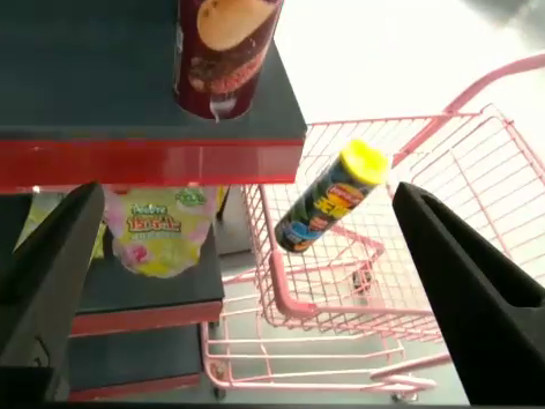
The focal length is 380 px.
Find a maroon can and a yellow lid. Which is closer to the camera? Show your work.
Maroon can: pixel (222, 51), depth ≈ 24.2 cm
Yellow lid: pixel (365, 162), depth ≈ 46.6 cm
Comparison: 24.2 < 46.6
Closer: maroon can
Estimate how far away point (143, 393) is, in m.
0.972
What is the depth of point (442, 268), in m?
0.093
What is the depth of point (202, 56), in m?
0.249
